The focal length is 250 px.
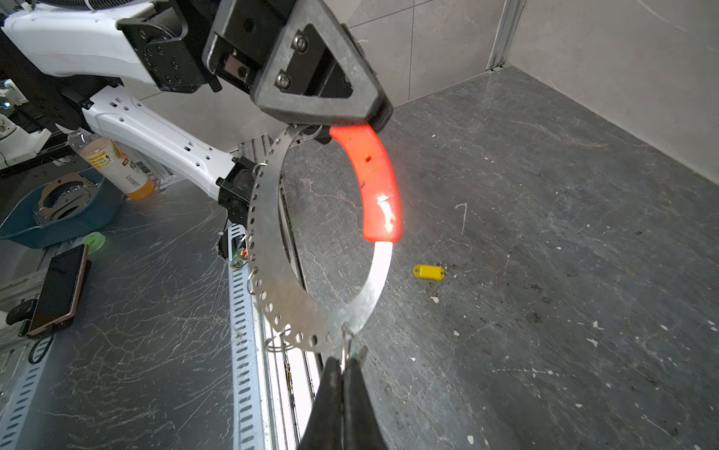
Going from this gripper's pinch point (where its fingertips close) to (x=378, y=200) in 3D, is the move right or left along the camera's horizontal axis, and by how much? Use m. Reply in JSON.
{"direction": "right", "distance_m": 0.018}

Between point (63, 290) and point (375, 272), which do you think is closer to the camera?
point (375, 272)

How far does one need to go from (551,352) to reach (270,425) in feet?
1.262

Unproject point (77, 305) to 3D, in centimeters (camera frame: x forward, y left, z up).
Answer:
(47.7, 50.4, -14.2)

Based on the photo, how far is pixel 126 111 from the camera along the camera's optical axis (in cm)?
36.2

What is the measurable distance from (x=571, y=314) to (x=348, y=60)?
435mm

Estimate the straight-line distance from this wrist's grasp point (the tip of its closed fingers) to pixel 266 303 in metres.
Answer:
0.071

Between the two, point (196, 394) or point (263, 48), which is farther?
point (196, 394)

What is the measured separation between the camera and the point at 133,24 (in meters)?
0.219

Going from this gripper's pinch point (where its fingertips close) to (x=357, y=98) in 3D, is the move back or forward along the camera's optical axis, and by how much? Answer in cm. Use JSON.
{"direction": "forward", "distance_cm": 3.3}

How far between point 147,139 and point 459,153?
1.895ft

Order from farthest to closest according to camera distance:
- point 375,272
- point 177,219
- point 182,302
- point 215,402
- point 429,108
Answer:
point 429,108 > point 177,219 > point 182,302 > point 215,402 > point 375,272

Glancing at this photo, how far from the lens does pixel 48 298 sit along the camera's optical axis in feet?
1.590

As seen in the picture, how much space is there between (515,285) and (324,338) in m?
0.383

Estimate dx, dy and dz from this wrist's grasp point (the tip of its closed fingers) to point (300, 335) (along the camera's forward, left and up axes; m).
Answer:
(0.038, 0.021, -0.004)

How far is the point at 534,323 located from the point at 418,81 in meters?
0.666

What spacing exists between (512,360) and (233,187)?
45.9 centimetres

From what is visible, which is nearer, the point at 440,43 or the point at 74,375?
the point at 74,375

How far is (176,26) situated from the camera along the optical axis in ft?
0.702

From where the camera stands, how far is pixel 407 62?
0.703m

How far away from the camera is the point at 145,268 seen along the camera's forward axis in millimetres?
521

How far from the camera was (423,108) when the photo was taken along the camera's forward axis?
2.215ft

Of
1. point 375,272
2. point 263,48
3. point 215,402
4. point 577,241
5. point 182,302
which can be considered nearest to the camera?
point 375,272

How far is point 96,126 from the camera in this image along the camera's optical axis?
349mm

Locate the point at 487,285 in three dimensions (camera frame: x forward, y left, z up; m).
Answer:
(0.393, -0.224, -0.089)

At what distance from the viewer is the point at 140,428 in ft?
1.181

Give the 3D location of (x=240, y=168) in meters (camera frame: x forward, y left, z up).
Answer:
(0.409, 0.167, 0.085)
